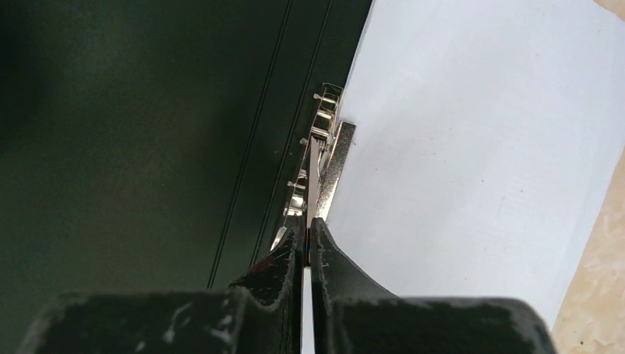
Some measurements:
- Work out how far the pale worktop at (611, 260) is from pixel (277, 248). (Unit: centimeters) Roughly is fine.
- Approx. 30 cm
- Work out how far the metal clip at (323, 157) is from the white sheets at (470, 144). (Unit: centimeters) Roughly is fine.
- Approx. 10 cm
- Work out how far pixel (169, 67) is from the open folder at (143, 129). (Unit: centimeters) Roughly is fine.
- Approx. 3 cm
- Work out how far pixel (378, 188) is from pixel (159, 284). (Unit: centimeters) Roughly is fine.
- Approx. 13 cm
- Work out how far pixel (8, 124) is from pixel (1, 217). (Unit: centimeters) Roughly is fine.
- Approx. 4 cm
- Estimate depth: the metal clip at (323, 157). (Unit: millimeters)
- Approx. 186 mm
